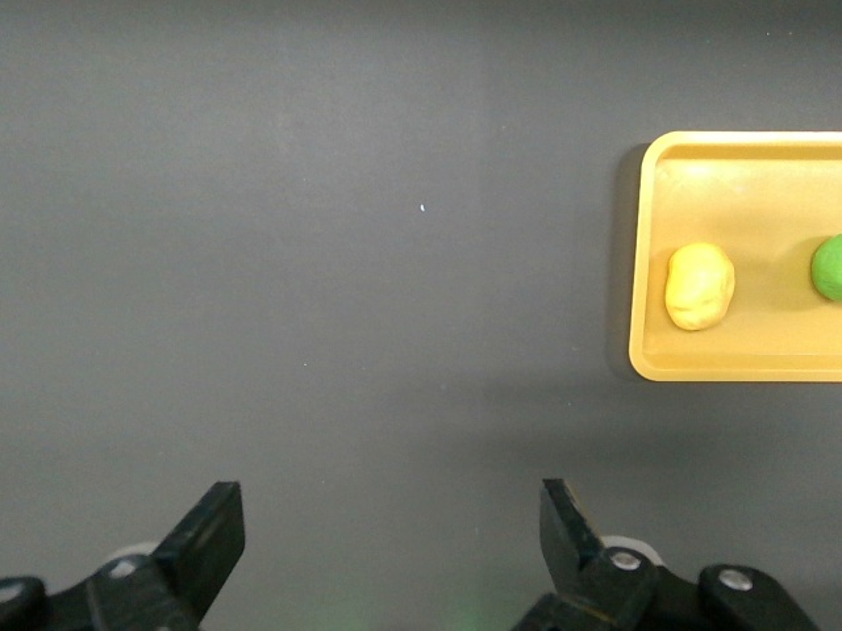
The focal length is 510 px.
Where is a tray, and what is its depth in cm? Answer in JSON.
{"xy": [758, 193], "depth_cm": 54.6}
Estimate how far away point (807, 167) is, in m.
0.54
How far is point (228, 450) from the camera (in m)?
0.60
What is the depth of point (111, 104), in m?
0.54
